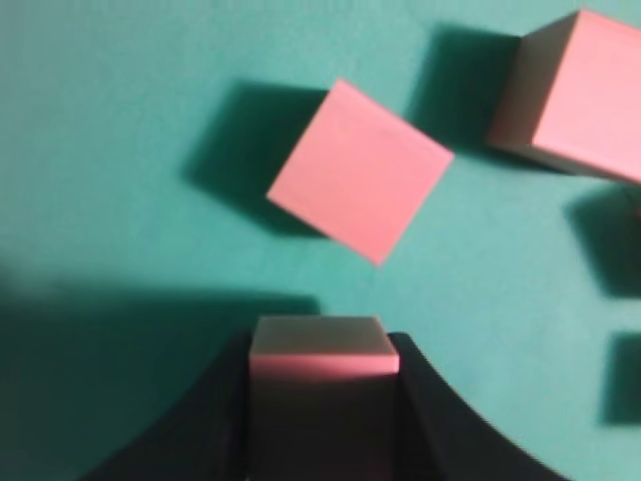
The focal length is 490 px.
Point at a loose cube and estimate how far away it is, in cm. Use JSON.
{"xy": [362, 169], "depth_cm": 11.0}
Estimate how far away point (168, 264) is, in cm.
14.0
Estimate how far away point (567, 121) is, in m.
0.110
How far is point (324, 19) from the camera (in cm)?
13.3
